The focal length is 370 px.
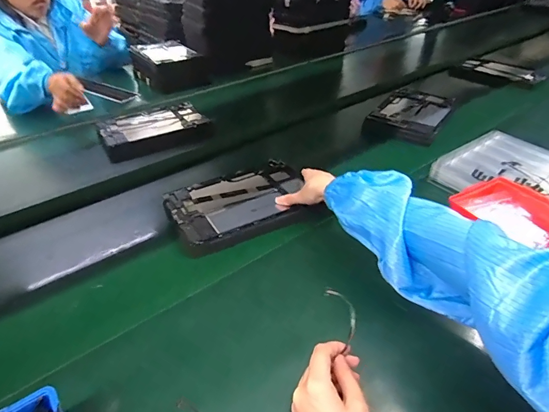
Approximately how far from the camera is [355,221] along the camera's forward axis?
463 millimetres

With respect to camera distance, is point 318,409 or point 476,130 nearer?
point 318,409

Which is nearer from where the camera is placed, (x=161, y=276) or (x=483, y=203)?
(x=161, y=276)

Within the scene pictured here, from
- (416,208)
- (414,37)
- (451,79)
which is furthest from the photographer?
(414,37)

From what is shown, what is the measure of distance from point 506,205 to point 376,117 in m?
0.380

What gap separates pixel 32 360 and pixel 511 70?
54.90 inches

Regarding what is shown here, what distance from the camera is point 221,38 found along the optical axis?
1.286 m

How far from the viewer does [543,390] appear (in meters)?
0.304

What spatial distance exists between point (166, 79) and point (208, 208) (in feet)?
1.951

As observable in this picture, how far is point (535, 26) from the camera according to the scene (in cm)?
172.9

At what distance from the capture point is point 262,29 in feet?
4.331

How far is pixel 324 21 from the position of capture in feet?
4.362

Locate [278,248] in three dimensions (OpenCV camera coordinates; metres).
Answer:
(0.005, 0.061, 0.533)

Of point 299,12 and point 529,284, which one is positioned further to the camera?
point 299,12

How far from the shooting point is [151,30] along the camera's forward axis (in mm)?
1475

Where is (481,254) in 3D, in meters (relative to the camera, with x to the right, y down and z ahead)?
(0.185, 0.043, 0.344)

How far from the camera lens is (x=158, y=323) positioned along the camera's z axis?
1.434 feet

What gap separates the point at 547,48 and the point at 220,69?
135.9cm

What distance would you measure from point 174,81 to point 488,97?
0.863 metres

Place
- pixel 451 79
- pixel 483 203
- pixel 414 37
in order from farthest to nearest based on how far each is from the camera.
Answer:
pixel 414 37 > pixel 451 79 > pixel 483 203

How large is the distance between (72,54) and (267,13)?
0.672m

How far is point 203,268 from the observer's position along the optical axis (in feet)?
1.728

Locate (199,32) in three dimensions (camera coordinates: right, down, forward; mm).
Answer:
(-230, -533, 1113)
